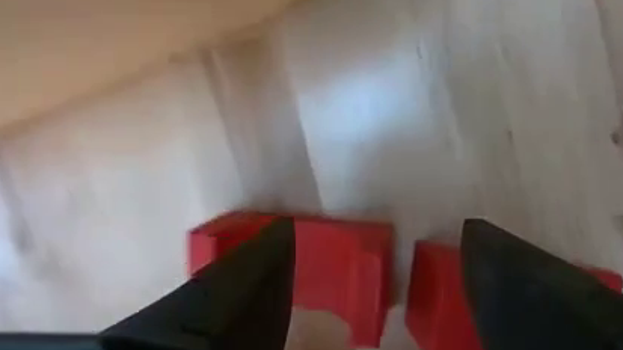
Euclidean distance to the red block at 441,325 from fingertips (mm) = 53
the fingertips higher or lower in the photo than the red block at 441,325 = higher
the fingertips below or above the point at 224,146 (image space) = below
